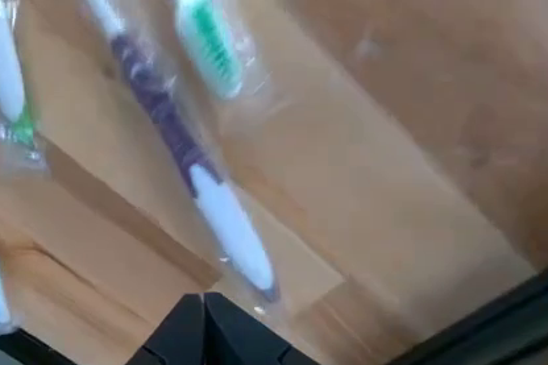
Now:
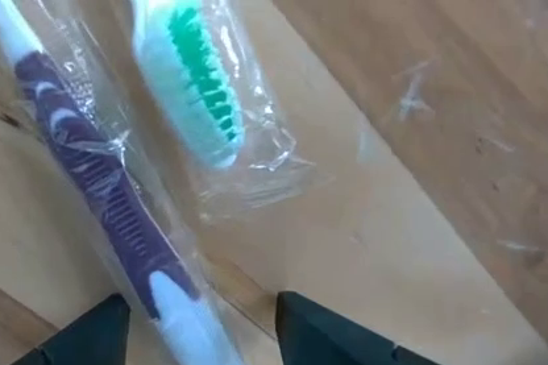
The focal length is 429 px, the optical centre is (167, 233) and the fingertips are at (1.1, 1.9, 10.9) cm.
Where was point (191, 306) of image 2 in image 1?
[217, 188]
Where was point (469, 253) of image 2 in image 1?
[425, 157]
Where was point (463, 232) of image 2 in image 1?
[417, 138]
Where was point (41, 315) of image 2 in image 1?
[127, 200]
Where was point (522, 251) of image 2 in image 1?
[468, 155]
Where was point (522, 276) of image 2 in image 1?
[475, 176]
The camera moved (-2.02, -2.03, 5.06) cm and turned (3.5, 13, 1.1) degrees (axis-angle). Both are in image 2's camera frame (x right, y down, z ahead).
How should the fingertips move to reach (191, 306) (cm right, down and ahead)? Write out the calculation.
Match in image 1: (217, 188)
Lens distortion: small
Corrected for the turn = (217, 188) rotated by (-3.5, -13, -1.1) degrees = (119, 214)
Parallax in y = 214 - 306 = -92 px
Pixels from centre = 214 - 233 = -19 px
Depth = (focal length × move down - pixels from centre × move ahead) / parallax = (429 × (-2.03) - (-19) × 5.06) / (-92) = (-870.87 - (-96.14)) / (-92) = -774.73 / (-92) = 8.4 cm
Right of the camera = (x - centre x) × depth / focal length = (191 - 167) × 8.4 / 429 = 0.5 cm
Down from the camera = (y - centre y) × depth / focal length = (306 - 233) × 8.4 / 429 = 1.4 cm
From the fingertips = (right, down, depth) - fingertips = (0.5, 1.4, 8.4) - (1.1, 1.9, 10.9) = (-0.6, -0.5, -2.5) cm
Between the fingers? maybe
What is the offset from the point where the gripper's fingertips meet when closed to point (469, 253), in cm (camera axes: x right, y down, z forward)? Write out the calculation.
Match in image 1: (425, 157)
Lens distortion: small
Corrected for the turn = (425, 157) rotated by (-3.5, -13, -1.1) degrees = (304, 186)
Parallax in x = 304 - 469 = -165 px
Pixels from centre = 304 - 167 = 137 px
Depth = (focal length × move right - pixels from centre × move ahead) / parallax = (429 × (-2.02) - 137 × 5.06) / (-165) = (-866.58 - 693.22) / (-165) = -1559.8 / (-165) = 9.5 cm
Right of the camera = (x - centre x) × depth / focal length = (469 - 167) × 9.5 / 429 = 6.7 cm
Down from the camera = (y - centre y) × depth / focal length = (253 - 233) × 9.5 / 429 = 0.4 cm
From the fingertips = (right, down, depth) - fingertips = (6.7, 0.4, 9.5) - (1.1, 1.9, 10.9) = (5.6, -1.5, -1.4) cm
Between the fingers? no
